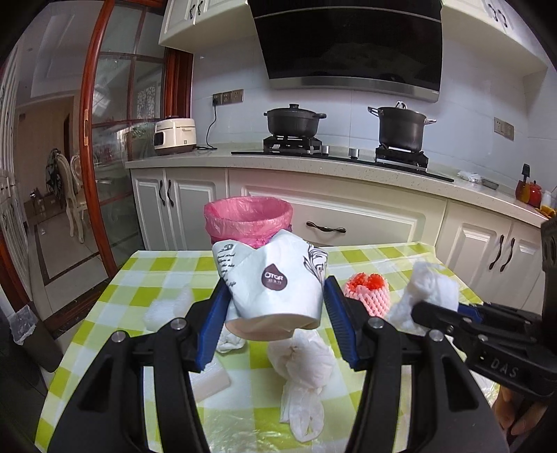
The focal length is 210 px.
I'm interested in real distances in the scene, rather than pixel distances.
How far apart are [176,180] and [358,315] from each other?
38.17 inches

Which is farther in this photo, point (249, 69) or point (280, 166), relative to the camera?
point (249, 69)

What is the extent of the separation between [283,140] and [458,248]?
77.1cm

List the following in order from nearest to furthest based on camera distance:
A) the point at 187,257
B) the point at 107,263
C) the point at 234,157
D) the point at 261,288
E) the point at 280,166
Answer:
the point at 261,288
the point at 187,257
the point at 280,166
the point at 234,157
the point at 107,263

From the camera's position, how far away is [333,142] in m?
1.085

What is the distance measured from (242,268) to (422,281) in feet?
0.443

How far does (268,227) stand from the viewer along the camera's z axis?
50.6 centimetres

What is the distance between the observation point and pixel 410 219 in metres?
0.550

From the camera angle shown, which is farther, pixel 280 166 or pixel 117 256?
pixel 117 256

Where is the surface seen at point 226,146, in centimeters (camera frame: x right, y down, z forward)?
(-33.5, -54.5, 131.5)

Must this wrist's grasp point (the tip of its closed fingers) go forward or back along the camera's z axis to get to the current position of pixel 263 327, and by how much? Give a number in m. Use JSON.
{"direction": "back", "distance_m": 0.032}

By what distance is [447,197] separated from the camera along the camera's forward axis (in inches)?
17.70

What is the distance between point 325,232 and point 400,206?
25.3cm

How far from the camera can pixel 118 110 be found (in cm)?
94.7

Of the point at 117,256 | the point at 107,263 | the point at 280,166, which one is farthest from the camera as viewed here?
the point at 117,256

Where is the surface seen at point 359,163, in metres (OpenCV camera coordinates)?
(0.244, -0.197, 0.592)

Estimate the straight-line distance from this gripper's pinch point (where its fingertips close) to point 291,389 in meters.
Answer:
0.140

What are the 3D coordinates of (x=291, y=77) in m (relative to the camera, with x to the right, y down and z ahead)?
(0.071, -0.796, 0.920)

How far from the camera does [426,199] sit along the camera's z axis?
50.0 centimetres

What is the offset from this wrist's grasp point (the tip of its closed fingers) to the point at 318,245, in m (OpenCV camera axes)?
(0.134, 0.019, 0.576)

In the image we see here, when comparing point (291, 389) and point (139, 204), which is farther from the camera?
point (139, 204)

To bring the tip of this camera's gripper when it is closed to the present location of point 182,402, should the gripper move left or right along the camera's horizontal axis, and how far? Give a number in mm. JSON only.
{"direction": "left", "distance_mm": 26}

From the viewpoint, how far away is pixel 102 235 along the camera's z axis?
1.013 m

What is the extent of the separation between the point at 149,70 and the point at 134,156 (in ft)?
2.187

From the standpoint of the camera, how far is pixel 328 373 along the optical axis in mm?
185

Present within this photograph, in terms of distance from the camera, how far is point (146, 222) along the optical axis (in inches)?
43.96

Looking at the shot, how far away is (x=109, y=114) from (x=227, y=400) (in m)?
1.540
